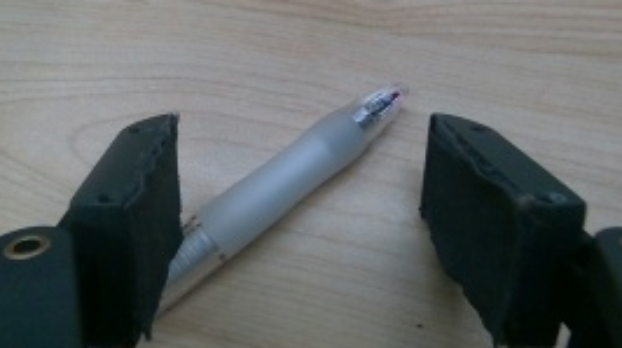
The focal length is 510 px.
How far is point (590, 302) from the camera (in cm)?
6.3
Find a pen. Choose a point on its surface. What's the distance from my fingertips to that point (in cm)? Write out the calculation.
Where the fingertips would meet: at (300, 160), depth ≈ 11.2 cm
Pen: at (281, 181), depth ≈ 10.7 cm
Ahead = object depth − fingertip depth = 10.7 − 11.2 = -0.5 cm
Right of the fingertips ≈ -0.4 cm
Down from the fingertips ≈ 0.4 cm
Straight-line distance = √(ahead² + right² + down²) = √((-0.5)² + (-0.4)² + 0.4²) = 0.8 cm
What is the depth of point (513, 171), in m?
0.07
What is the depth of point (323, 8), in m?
0.14
